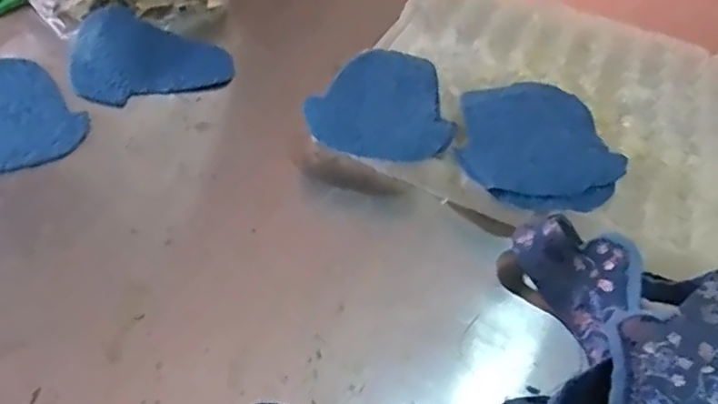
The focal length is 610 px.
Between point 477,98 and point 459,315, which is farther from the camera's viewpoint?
point 477,98

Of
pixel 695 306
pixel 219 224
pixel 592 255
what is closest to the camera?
pixel 695 306

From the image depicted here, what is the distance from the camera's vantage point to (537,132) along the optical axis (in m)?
0.56

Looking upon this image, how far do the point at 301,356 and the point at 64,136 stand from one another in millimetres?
304

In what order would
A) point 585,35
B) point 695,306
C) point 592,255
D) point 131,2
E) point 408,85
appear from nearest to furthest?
point 695,306, point 592,255, point 408,85, point 131,2, point 585,35

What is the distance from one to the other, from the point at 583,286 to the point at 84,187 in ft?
1.32

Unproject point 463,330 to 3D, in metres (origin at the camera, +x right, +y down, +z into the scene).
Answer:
(0.077, 0.095, 0.450)

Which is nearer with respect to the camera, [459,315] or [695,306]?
[695,306]

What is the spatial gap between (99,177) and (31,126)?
0.09 meters

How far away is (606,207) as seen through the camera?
537mm

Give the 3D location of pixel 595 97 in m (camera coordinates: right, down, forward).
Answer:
(0.254, -0.112, 0.654)

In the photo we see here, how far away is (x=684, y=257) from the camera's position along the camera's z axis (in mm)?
493

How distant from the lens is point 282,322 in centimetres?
43.3

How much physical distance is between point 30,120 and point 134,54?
125 millimetres

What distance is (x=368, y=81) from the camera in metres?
0.58

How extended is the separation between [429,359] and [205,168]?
259 mm

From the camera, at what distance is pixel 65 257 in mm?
453

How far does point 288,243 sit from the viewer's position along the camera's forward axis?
1.617 ft

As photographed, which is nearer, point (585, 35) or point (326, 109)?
point (326, 109)

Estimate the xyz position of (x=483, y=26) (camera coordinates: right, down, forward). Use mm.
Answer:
(148, -208, 724)

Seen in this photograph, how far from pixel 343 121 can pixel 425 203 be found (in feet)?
0.34

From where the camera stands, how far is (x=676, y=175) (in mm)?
569

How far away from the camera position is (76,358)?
39.9 cm
